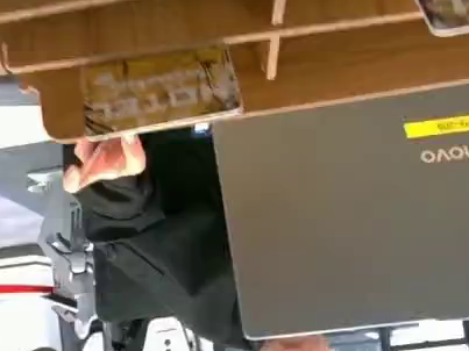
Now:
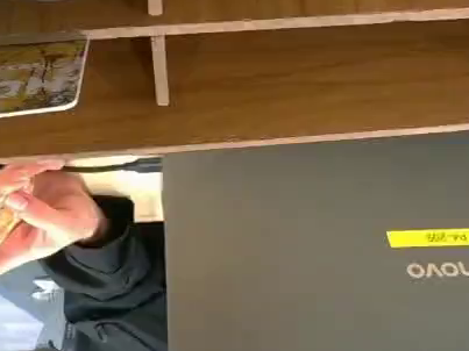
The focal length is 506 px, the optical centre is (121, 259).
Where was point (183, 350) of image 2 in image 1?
[242, 240]
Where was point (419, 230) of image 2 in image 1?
[431, 121]
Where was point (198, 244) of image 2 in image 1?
[245, 150]
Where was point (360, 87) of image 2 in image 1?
[412, 51]
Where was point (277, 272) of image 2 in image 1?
[313, 168]
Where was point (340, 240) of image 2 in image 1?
[365, 135]
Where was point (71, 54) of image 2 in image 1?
[219, 59]
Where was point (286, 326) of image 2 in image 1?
[324, 212]
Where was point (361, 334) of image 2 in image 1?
[384, 213]
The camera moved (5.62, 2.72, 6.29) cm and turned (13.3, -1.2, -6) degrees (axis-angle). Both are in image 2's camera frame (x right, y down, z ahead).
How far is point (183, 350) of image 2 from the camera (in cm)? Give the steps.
In image 1: (242, 240)
Lens distortion: small
With the camera's turn undone = (242, 240) rotated by (-13.3, 1.2, 6) degrees = (251, 373)
Parallax in x = 251 - 183 = 68 px
Pixels from centre = 251 - 121 = 130 px
Depth = (focal length * move right - pixels from centre * move ahead) / parallax = (506 * 5.62 - 130 * 6.29) / 68 = (2843.72 - 817.7) / 68 = 2026.02 / 68 = 29.8 cm
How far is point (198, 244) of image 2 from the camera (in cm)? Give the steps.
In image 1: (245, 150)
Lens distortion: small
With the camera's turn undone = (245, 150) rotated by (-13.3, 1.2, 6) degrees = (258, 282)
Parallax in x = 258 - 198 = 60 px
Pixels from centre = 258 - 121 = 137 px
Depth = (focal length * move right - pixels from centre * move ahead) / parallax = (506 * 5.62 - 137 * 6.29) / 60 = (2843.72 - 861.73) / 60 = 1981.99 / 60 = 33.0 cm
